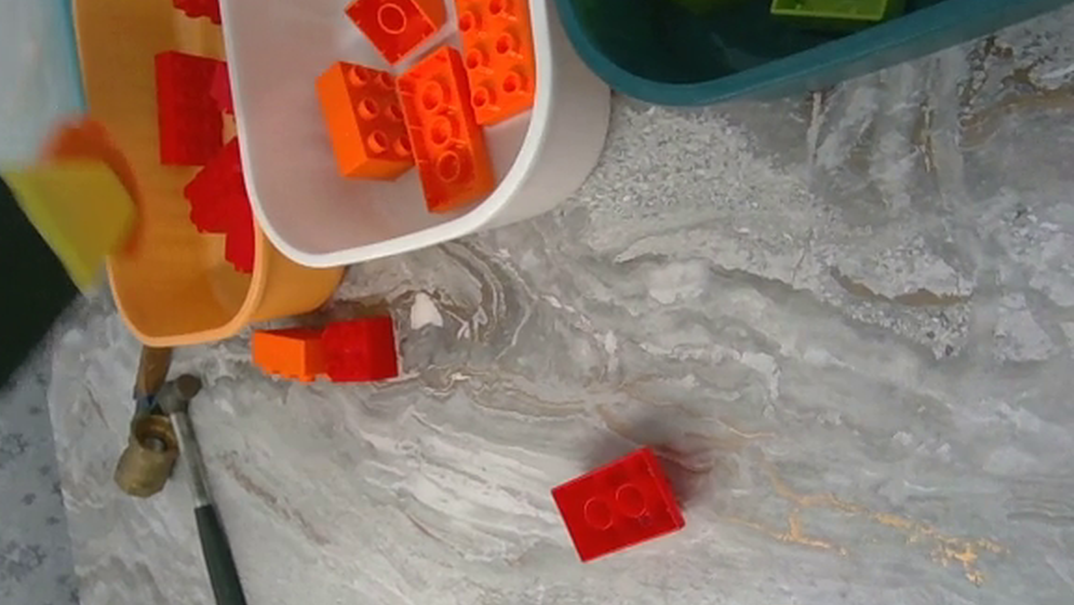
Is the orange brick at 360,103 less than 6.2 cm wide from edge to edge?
Yes.
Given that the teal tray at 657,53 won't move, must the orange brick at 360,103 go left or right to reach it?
right
